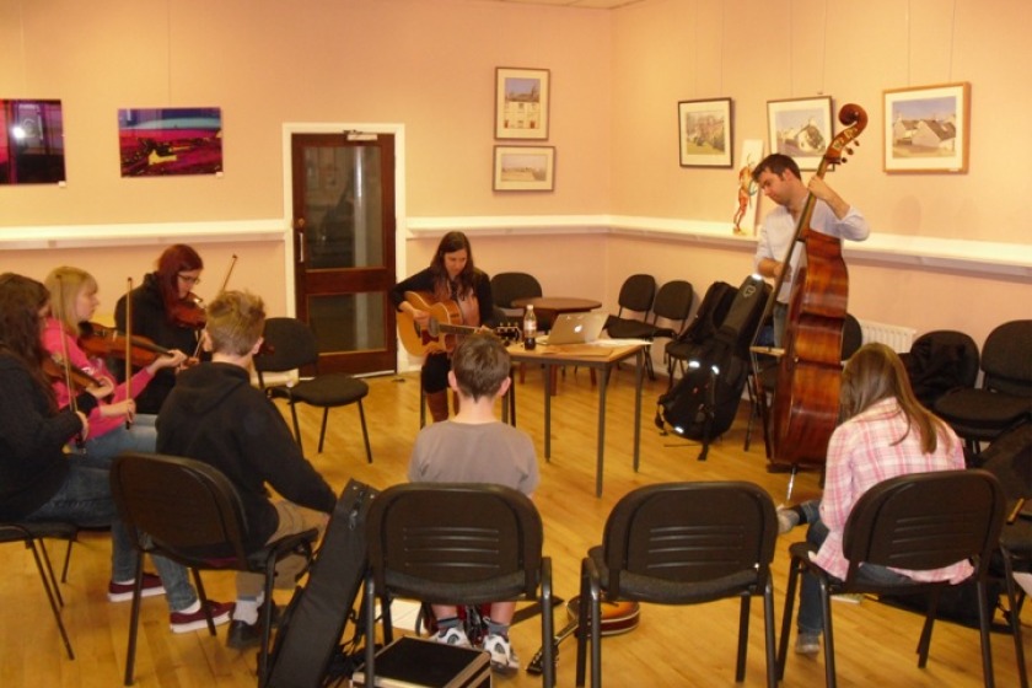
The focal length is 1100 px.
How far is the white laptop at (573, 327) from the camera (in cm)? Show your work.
Edges: (549, 331), (604, 325)
Physical span ~ 30.0 cm
Span in pixels = sqrt((604 - 549)**2 + (331 - 325)**2) = 55 px
Depth = focal length * physical span / span in pixels = 1100 * 30.0 / 55 = 600.0 cm
